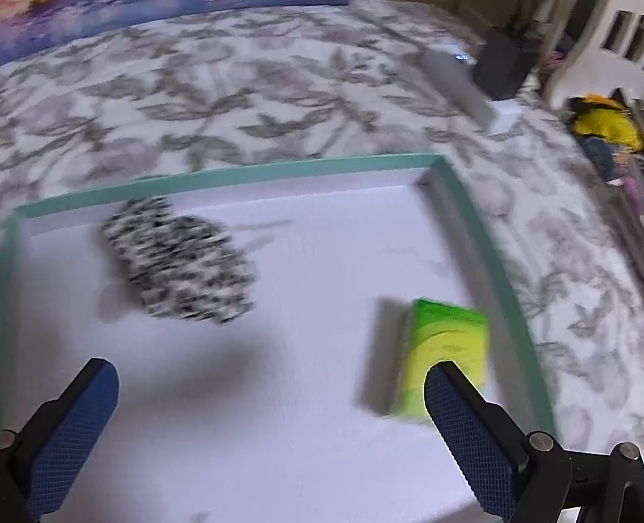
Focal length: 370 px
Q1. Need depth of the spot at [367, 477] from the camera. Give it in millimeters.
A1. 165 mm or so.

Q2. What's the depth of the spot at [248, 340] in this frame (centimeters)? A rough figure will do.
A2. The depth is 19 cm.

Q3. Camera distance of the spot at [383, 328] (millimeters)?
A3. Approximately 204 mm.

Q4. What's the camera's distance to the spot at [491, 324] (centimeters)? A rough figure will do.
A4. The spot at [491, 324] sits about 21 cm away.

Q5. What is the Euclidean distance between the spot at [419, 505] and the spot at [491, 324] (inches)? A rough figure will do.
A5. My estimate is 5 in.

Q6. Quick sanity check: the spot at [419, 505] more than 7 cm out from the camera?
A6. yes

